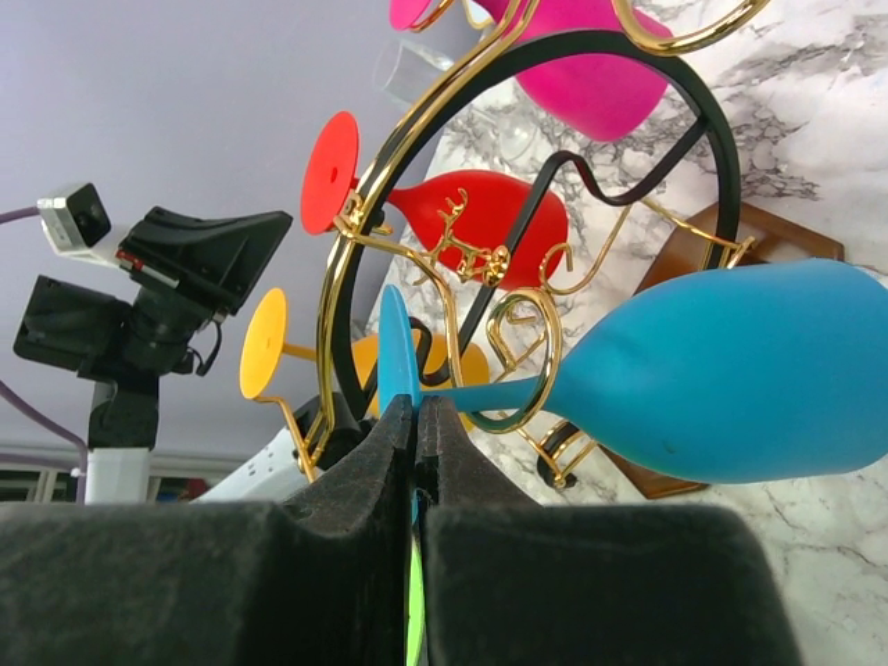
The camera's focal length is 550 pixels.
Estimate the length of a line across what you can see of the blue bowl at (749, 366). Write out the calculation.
Real size ≈ 7.3 cm
Opposite edges: (707, 271), (729, 484)
Apparent size = √((729 − 707)² + (484 − 271)²) = 214 px
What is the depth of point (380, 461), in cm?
9.5
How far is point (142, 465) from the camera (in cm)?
53.5
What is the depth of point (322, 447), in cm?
29.3
